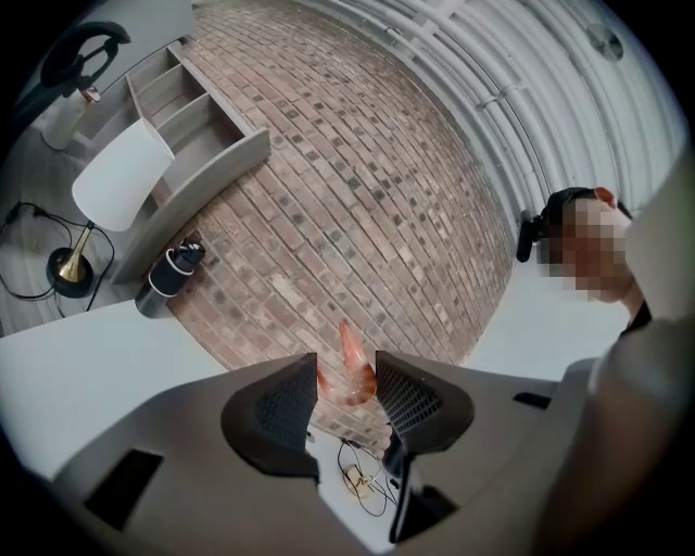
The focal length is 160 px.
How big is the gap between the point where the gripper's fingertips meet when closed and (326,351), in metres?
0.474

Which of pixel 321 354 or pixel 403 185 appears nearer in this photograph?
pixel 321 354

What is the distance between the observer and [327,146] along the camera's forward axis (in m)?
0.489

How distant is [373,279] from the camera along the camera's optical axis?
568 millimetres

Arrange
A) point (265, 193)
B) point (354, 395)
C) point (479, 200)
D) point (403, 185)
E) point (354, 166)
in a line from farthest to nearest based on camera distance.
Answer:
1. point (479, 200)
2. point (403, 185)
3. point (354, 166)
4. point (265, 193)
5. point (354, 395)

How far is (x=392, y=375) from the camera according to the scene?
8.0 centimetres

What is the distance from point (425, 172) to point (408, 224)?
0.290m

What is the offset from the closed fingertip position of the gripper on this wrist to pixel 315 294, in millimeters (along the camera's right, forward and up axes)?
(-105, 399, -7)

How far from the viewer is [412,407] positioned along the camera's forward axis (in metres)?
0.062

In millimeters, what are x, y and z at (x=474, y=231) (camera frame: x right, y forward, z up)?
(703, 756, 243)

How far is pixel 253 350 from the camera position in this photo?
45.5cm

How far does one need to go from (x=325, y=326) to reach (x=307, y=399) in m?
0.450

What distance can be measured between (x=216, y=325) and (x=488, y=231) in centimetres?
140.1

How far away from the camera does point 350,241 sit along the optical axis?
53.4 cm

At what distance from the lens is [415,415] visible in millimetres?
60

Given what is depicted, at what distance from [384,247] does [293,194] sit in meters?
0.354

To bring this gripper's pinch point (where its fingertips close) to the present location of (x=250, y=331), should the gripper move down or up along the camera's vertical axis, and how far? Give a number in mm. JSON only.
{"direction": "down", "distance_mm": 120}

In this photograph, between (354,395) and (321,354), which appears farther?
(321,354)

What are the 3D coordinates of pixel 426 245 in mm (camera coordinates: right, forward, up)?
(333, 639, 125)

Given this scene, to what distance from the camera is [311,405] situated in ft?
0.292

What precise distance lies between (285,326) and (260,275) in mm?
175

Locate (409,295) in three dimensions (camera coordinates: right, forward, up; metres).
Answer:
(0.252, 0.624, -0.080)

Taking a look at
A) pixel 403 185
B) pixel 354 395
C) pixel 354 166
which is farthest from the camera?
pixel 403 185

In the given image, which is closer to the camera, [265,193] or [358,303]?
[265,193]

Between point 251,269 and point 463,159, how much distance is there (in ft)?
4.016

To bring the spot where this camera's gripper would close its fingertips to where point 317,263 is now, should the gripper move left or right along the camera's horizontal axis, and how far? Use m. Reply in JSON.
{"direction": "left", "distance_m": 0.098}

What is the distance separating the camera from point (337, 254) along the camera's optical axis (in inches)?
20.59
